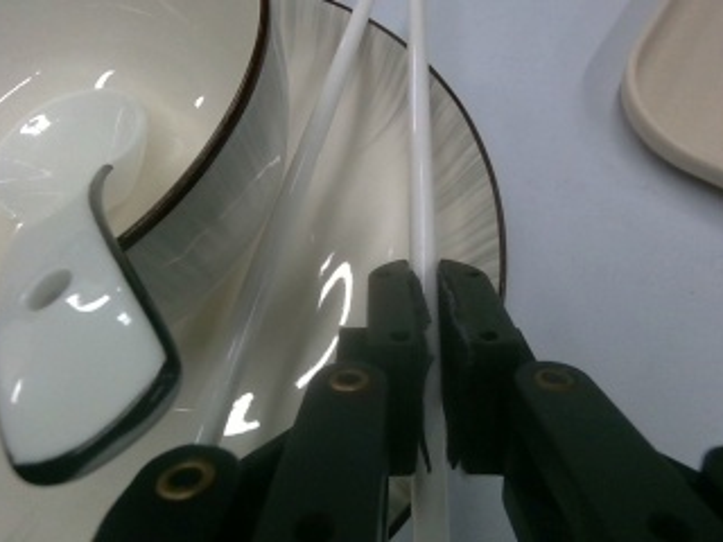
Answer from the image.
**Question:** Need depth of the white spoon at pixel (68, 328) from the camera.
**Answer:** Roughly 5.3 cm

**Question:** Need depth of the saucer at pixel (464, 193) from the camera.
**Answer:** Roughly 12.6 cm

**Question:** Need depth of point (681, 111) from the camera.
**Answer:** Roughly 15.9 cm

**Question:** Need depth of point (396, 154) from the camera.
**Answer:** Roughly 14.4 cm

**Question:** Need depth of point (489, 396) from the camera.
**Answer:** Roughly 7.7 cm

